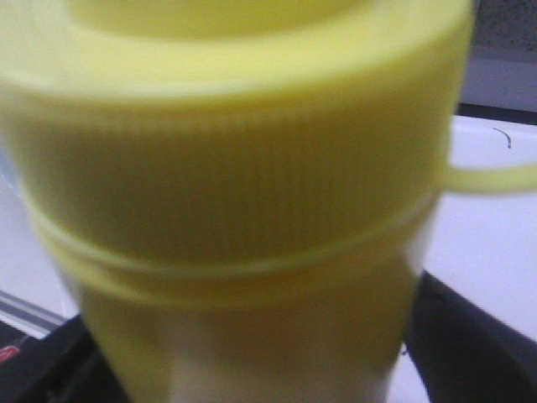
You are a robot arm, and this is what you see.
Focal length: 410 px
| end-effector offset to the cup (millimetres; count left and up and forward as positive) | 14, 26, 23 |
